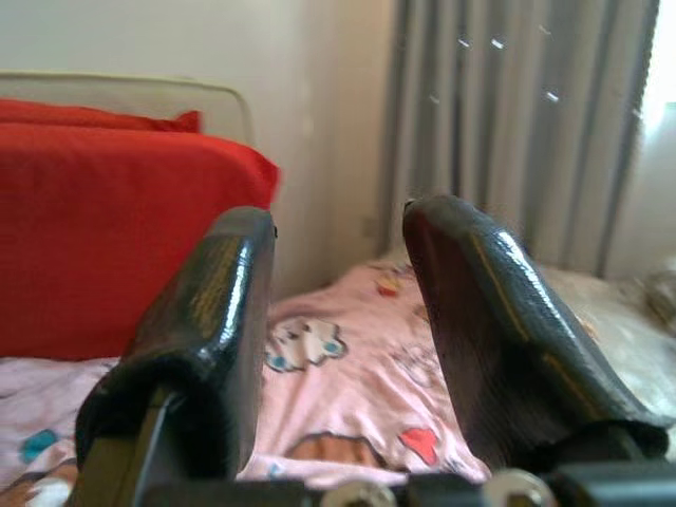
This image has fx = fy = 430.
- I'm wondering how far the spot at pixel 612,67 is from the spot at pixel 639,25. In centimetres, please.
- 10 centimetres.
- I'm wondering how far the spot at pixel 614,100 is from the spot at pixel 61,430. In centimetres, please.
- 140 centimetres.
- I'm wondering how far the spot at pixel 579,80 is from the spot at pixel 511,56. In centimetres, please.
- 20 centimetres.
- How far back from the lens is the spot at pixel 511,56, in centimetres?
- 122 centimetres.
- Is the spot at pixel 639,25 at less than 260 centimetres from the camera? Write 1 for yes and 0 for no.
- 1
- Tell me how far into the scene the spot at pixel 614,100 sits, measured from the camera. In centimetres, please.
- 114 centimetres.
